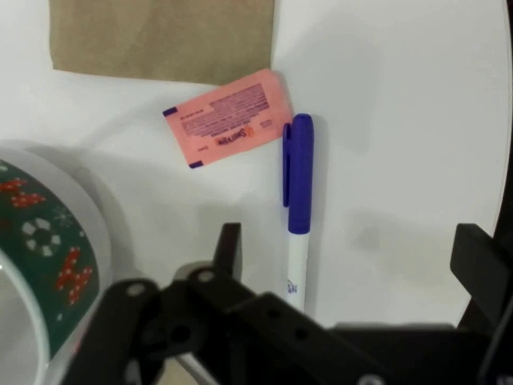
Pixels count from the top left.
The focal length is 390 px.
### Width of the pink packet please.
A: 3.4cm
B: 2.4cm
A

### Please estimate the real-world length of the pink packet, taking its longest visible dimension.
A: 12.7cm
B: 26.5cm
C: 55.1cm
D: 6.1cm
D

